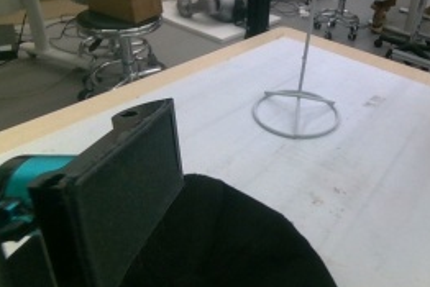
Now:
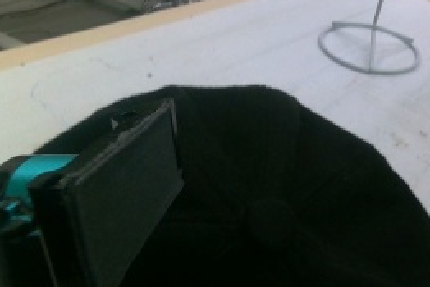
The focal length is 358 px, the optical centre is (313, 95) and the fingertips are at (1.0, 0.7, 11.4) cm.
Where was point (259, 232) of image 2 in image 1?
out of view
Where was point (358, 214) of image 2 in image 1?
[264, 274]
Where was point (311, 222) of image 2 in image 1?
[225, 286]
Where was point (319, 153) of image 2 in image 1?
[234, 229]
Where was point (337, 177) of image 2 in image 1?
[248, 246]
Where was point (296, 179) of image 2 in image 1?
[214, 254]
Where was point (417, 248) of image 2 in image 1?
out of view
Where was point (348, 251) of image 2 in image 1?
out of view
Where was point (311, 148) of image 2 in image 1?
[228, 226]
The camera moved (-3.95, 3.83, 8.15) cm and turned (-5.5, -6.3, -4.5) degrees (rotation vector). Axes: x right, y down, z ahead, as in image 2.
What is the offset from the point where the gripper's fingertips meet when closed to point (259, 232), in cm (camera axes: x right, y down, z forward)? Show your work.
Match in image 1: out of view, so can't triangulate
Depth by eye ≈ 13.4 cm
Right of the camera = (x - centre x) × depth / focal length = (259 - 313) × 13.4 / 358 = -2.0 cm
Down from the camera = (y - centre y) × depth / focal length = (232 - 95) × 13.4 / 358 = 5.1 cm
From the fingertips = (right, down, depth) - fingertips = (-2.0, 5.1, 13.4) - (1.0, 0.7, 11.4) = (-3.0, 4.4, 2.0) cm
Would the fingertips close on that exact spot? no
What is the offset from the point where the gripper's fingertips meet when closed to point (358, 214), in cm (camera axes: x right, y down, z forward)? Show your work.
Match in image 1: (264, 274)
Lens distortion: small
Without the rotation = (264, 274) rotated by (5.5, 6.3, 4.5) degrees = (293, 229)
Parallax in x = 293 - 358 = -65 px
Pixels from centre = 293 - 313 = -20 px
Depth = (focal length × move right - pixels from centre × move ahead) / parallax = (358 × (-3.95) - (-20) × 8.15) / (-65) = (-1414.1 - (-163)) / (-65) = -1251.1 / (-65) = 19.2 cm
Right of the camera = (x - centre x) × depth / focal length = (358 - 313) × 19.2 / 358 = 2.4 cm
Down from the camera = (y - centre y) × depth / focal length = (214 - 95) × 19.2 / 358 = 6.4 cm
From the fingertips = (right, down, depth) - fingertips = (2.4, 6.4, 19.2) - (1.0, 0.7, 11.4) = (1.4, 5.7, 7.8) cm
Would the fingertips close on that exact spot? no
